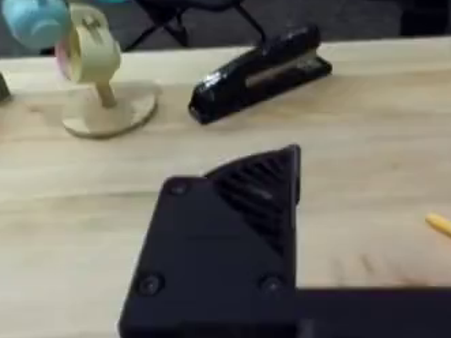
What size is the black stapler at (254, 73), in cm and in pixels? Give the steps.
Real size ~ 16.6 cm
Edge pixels: (191, 100), (316, 49)
Apparent size = sqrt((316 - 191)**2 + (100 - 49)**2) = 135 px
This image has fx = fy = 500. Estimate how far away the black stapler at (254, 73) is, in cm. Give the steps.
Depth = focal length * real size / apparent size = 500 * 16.6 / 135 = 61.5 cm
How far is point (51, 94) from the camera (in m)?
0.598
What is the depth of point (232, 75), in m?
0.554
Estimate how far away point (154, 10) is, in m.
1.851
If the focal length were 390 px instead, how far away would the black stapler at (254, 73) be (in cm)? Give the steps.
Depth = focal length * real size / apparent size = 390 * 16.6 / 135 = 48.0 cm
